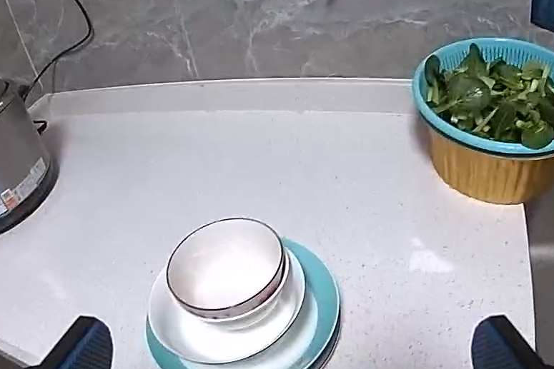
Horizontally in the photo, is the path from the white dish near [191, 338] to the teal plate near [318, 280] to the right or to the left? right
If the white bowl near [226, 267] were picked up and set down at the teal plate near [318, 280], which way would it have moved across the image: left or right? right
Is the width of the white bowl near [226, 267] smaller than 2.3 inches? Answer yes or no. no
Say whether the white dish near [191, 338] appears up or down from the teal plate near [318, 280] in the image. down
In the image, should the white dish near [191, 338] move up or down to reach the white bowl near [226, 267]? up
